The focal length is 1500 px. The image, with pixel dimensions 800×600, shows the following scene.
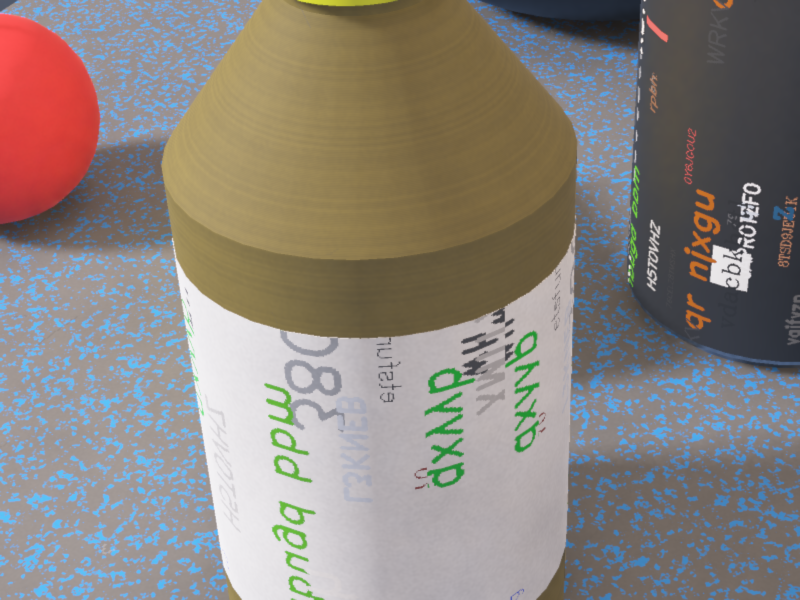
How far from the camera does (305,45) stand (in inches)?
8.79

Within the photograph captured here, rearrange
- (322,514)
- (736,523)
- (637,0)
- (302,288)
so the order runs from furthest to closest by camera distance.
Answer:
(637,0)
(736,523)
(322,514)
(302,288)

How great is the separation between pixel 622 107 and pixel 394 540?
247 millimetres

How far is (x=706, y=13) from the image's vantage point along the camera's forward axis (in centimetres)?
31.4

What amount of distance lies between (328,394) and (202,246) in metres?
0.031

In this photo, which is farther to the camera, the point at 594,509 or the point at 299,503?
the point at 594,509

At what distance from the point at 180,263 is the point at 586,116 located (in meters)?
0.242

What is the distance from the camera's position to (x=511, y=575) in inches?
10.64

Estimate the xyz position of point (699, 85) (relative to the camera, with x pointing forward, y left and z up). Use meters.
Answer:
(0.324, -0.065, 0.046)

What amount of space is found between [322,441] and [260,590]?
4.6cm

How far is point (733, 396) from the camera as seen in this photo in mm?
350

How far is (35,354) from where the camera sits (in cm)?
37.6

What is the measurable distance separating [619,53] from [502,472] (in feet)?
0.900

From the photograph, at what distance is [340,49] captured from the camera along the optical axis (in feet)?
0.727

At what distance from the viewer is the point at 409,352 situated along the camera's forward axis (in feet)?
0.759

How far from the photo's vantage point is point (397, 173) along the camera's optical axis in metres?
0.221

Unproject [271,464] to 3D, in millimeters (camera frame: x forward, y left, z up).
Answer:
(251, 22, -28)

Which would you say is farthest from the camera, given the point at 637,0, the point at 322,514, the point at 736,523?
the point at 637,0

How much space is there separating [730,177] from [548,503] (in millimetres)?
98

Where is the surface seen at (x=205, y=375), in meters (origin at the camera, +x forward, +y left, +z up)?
(0.255, 0.033, -0.013)

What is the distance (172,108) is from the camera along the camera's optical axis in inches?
18.91

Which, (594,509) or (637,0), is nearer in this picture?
(594,509)

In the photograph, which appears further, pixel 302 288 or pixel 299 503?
pixel 299 503
